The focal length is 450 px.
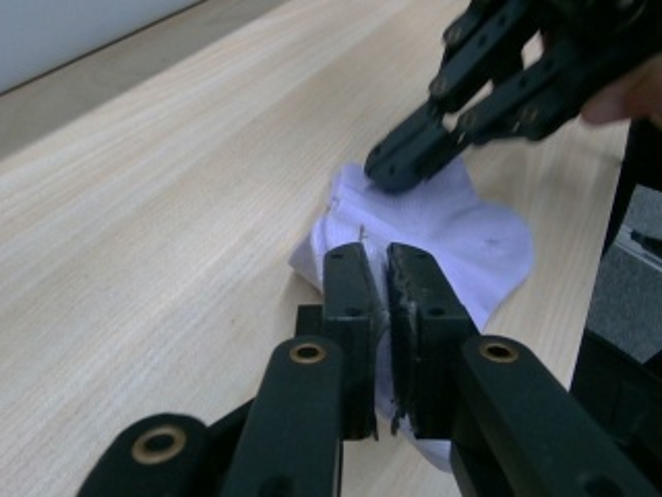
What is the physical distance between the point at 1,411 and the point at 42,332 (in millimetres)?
26

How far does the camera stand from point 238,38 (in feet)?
0.87

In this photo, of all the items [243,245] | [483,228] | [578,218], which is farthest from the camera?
[578,218]

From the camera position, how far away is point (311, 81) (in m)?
0.26

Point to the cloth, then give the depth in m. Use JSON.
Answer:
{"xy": [460, 235], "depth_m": 0.207}

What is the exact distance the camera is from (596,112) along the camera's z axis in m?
0.17

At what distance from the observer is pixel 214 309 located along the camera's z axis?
0.553ft

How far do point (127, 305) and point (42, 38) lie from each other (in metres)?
0.12

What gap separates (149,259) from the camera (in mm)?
173

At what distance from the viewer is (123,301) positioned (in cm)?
16.2

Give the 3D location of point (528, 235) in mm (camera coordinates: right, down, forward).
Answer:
(96, -7, 217)

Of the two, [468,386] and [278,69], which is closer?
[468,386]

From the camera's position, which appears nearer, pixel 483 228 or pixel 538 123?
pixel 538 123

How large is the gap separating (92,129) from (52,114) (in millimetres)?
18

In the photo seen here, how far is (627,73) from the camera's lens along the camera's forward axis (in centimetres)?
16.3

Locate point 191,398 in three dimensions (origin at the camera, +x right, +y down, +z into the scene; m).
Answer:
(-0.046, 0.050, 0.149)

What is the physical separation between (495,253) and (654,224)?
51.73 inches

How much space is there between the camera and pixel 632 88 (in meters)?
0.17
